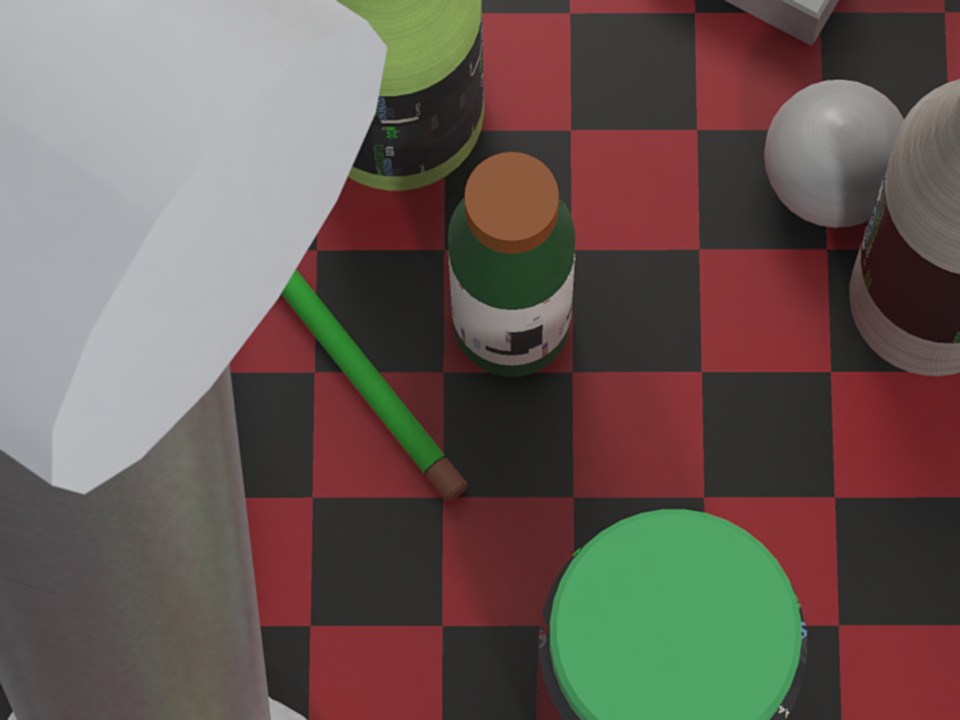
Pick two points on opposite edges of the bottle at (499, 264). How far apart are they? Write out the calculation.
True size ~ 4.1 cm
Endpoints: (449, 264), (573, 264)
Size in the image = 573 - 449 = 124 px
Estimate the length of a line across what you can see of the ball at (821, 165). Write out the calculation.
True size ~ 5.1 cm
Endpoints: (803, 218), (851, 81)
Size in the image = sqrt((851 - 803)**2 + (218 - 81)**2) = 145 px
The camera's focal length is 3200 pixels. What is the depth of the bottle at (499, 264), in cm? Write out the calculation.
Depth = focal length * true size / size in the image = 3200 * 4.1 / 124 = 105.8 cm
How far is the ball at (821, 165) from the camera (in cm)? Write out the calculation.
Depth = focal length * true size / size in the image = 3200 * 5.1 / 145 = 112.6 cm
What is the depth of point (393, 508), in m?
1.13
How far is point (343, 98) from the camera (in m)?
0.49
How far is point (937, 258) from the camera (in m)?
1.03
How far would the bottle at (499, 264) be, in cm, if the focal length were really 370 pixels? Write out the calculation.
Depth = focal length * true size / size in the image = 370 * 4.1 / 124 = 12.2 cm
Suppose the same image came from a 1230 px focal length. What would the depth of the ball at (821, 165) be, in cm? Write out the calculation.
Depth = focal length * true size / size in the image = 1230 * 5.1 / 145 = 43.3 cm
